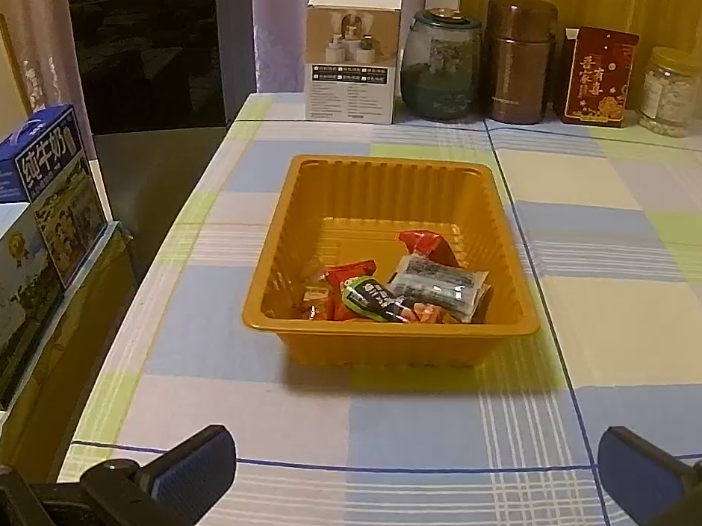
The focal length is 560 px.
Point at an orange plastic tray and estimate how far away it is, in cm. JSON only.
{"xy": [343, 208], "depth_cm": 59.9}
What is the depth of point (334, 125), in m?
0.797
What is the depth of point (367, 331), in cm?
38.1
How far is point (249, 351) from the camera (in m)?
0.443
